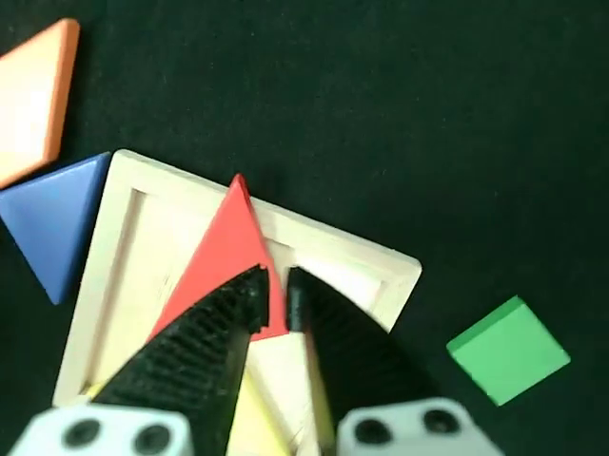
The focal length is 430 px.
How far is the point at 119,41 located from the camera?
0.525 feet

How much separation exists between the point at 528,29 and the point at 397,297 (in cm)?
11.1

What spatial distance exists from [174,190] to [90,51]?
5.9 centimetres

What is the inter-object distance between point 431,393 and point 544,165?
124 millimetres

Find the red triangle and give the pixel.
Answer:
[224, 256]

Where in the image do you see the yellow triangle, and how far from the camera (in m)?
(258, 422), 0.200 m

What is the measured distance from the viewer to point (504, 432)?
208 millimetres

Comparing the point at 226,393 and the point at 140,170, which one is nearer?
the point at 226,393

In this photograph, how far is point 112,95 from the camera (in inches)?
6.54

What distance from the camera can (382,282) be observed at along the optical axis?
0.592 ft

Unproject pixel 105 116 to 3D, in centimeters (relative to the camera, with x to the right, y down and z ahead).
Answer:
(-7.5, -4.1, 16.8)

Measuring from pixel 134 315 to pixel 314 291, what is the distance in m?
0.102

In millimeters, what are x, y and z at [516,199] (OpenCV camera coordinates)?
(87, -9, 174)

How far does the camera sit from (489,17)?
6.07 inches

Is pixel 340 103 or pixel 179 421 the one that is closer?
pixel 179 421

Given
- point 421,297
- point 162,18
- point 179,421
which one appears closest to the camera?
point 179,421

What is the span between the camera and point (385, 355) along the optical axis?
93 mm

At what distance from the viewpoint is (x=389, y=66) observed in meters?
0.160

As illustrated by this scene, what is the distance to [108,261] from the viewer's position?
0.571 ft
